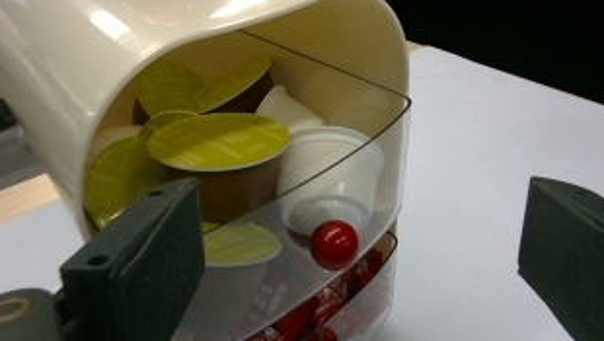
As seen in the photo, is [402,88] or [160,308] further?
[402,88]

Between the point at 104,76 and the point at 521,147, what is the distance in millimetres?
401

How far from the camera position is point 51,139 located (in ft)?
0.388

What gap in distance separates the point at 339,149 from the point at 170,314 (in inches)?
3.97

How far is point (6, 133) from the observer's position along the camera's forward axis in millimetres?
1890

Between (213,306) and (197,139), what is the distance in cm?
6.2

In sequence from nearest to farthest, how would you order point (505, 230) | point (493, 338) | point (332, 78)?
point (332, 78)
point (493, 338)
point (505, 230)

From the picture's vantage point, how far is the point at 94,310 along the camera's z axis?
0.064 metres

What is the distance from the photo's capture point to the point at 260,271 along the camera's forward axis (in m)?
0.143

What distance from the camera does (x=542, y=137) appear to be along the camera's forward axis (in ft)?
1.361

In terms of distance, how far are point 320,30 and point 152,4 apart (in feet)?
0.257

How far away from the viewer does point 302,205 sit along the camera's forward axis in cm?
14.4

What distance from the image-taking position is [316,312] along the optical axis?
0.617 ft

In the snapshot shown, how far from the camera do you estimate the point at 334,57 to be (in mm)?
190

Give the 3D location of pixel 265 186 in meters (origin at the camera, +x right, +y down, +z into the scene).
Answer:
(-0.014, 0.006, 0.165)

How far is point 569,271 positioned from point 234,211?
11.3cm

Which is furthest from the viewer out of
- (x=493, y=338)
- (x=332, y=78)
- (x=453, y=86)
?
(x=453, y=86)

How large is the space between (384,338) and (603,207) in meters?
0.210

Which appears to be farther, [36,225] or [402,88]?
[36,225]

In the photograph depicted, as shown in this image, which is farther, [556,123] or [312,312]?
[556,123]

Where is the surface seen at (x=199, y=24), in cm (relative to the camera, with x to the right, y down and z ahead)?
(-2.6, -3.8, 11.1)

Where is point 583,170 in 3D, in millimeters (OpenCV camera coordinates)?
(257, 0, 368)

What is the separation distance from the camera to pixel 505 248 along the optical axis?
30.7cm
